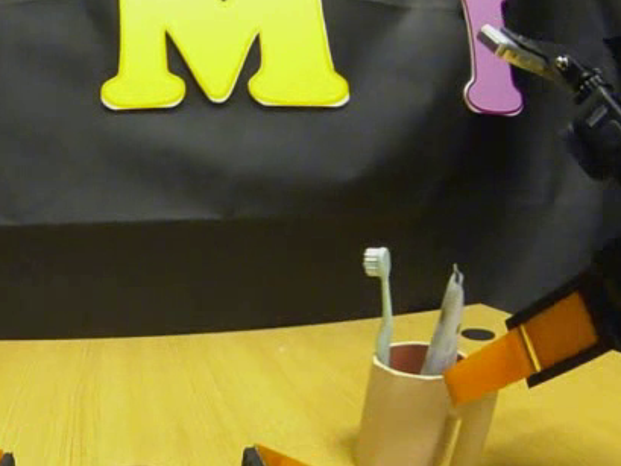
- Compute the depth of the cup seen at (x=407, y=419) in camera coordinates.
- 309 mm
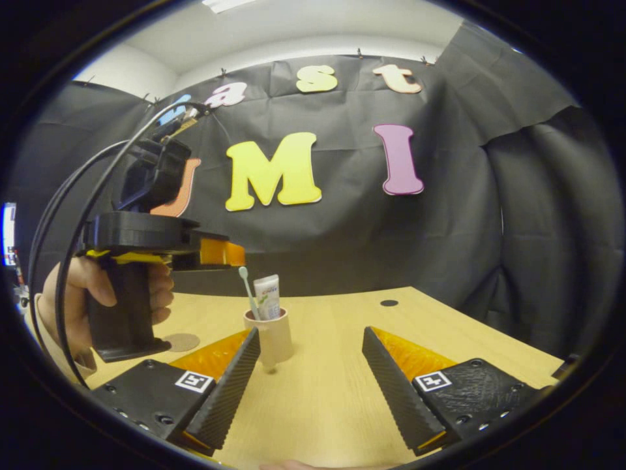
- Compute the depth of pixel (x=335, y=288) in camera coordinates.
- 699 mm
